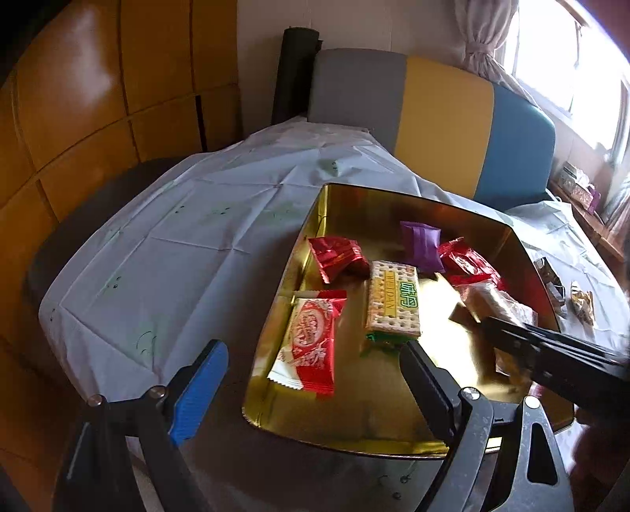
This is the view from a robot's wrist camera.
**Question:** Say which is nearer to the lens: the white tablecloth at (177,221) or the red-and-white wafer pack at (307,343).
**Answer:** The red-and-white wafer pack.

**Question:** Determine whether the spot at (437,115) is positioned at a distance of less than 300 millimetres from the camera.
**Answer:** No.

**Question:** From the camera, how far is the spot at (334,365) in mm?
**Answer:** Around 188 millimetres.

**Question:** What is the depth value of the spot at (277,173) in mm?
**Answer:** Around 426 millimetres.

**Question:** Guess how far the spot at (378,326) is from the lens. (in mm)
**Answer:** Around 185 millimetres.

**Question:** Estimate the distance from the camera to the spot at (377,190). (in mm)
**Answer:** Around 282 millimetres.

**Question:** Am I right that the spot at (314,287) is closer to the camera than the spot at (134,177), or not?
**Answer:** Yes.

